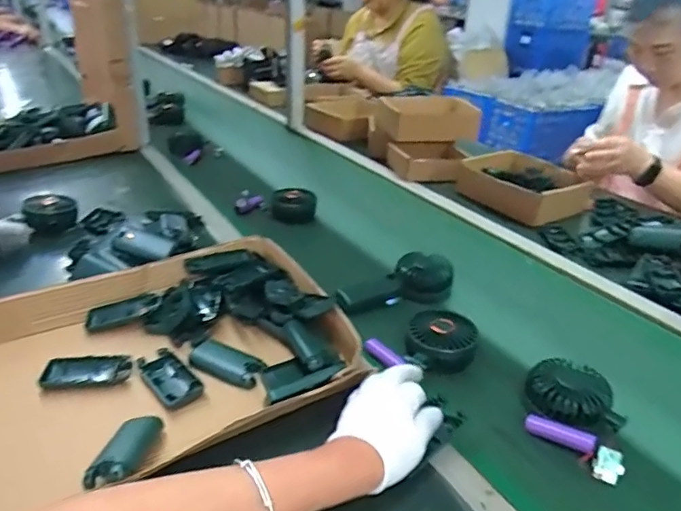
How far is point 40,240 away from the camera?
0.90 meters

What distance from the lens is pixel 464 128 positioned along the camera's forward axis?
1.27 meters

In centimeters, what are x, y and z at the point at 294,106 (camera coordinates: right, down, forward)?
(-12.9, -41.7, 149.0)

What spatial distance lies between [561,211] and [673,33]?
1.304 feet

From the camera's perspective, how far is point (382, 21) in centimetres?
188.5

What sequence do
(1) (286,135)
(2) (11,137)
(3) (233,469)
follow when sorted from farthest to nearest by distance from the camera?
(1) (286,135), (2) (11,137), (3) (233,469)

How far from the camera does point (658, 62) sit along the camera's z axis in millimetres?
1064

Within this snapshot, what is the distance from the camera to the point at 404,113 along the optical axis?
122.3cm

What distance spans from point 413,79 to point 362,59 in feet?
0.64

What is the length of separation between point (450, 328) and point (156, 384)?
1.134 ft

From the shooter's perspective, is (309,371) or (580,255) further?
(580,255)

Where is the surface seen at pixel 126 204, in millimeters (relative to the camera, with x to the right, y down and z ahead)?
(-428, -103, 1065)

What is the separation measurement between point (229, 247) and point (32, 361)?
28.4 centimetres

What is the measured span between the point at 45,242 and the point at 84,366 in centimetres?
38.9

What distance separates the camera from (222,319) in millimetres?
691

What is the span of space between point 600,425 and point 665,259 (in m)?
0.41

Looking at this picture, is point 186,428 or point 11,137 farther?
point 11,137

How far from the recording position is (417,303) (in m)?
0.77

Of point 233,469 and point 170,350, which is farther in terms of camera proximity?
point 170,350

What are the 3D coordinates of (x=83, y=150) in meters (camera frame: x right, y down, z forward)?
(-0.581, -0.237, 1.202)

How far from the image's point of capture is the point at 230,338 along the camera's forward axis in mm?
682

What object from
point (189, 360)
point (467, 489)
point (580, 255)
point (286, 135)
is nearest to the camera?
point (467, 489)

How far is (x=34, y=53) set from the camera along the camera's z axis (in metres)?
2.27
